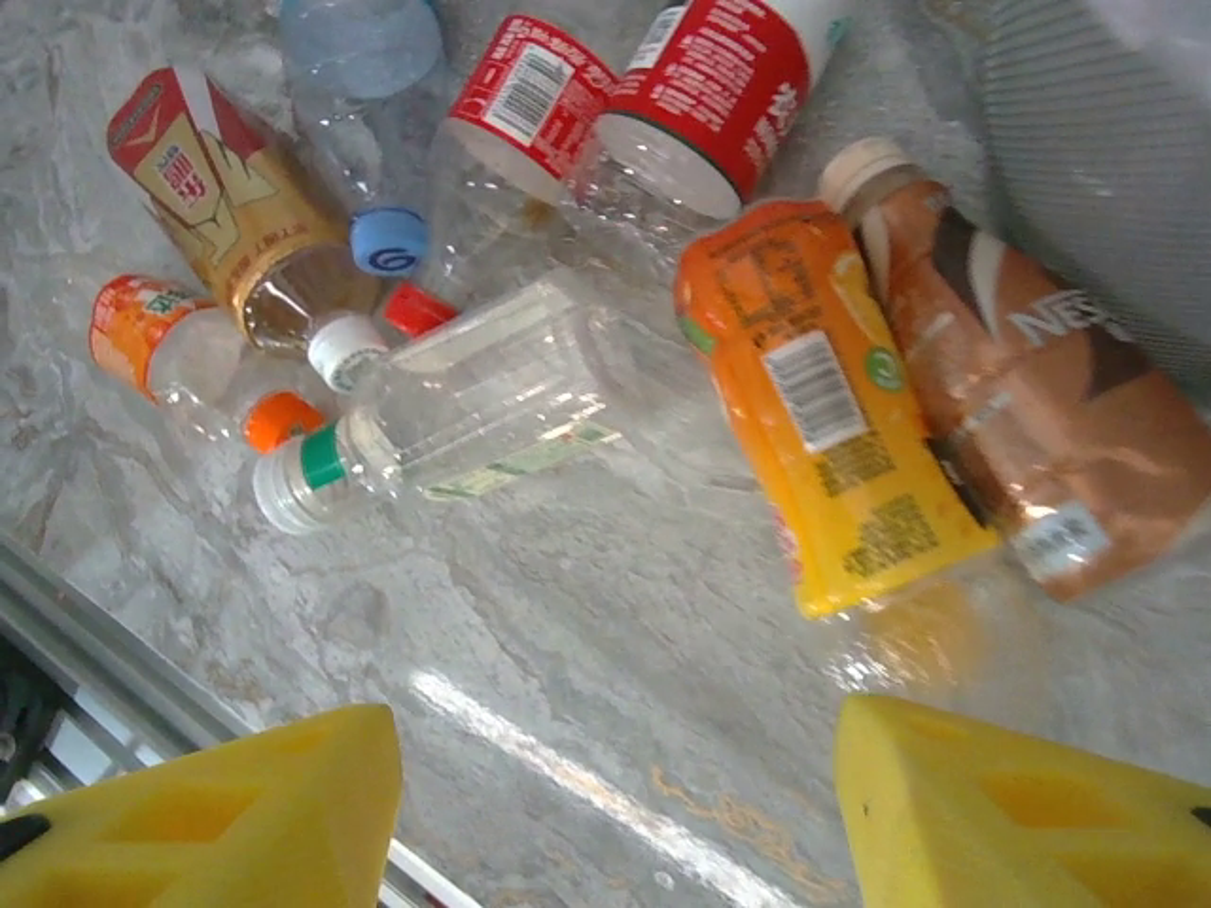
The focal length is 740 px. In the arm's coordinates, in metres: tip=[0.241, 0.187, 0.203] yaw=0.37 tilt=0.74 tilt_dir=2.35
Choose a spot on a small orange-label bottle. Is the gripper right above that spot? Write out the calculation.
Small orange-label bottle: pixel (152, 331)
Spot straight below the gripper: (795, 658)
Error right in the image ≈ -0.264 m
Error up in the image ≈ 0.144 m
Image right, in the arm's axes = (cos(yaw), sin(yaw)) = (cos(0.37), sin(0.37)) = (0.932, 0.362)
Image up, in the arm's axes = (-sin(yaw), cos(yaw)) = (-0.362, 0.932)
Move = error right * image right + error up * image up = -0.264 * (0.932, 0.362) + 0.144 * (-0.362, 0.932) = (-0.298, 0.039) m
Goal = tip + move = (0.241, 0.187) + (-0.298, 0.039) = (-0.057, 0.226) m
Distance to move = sqrt((-0.298)^2 + 0.039^2) = 0.301 m
Lined up (within 0.02 m)? 0.301 >= 0.02, so no
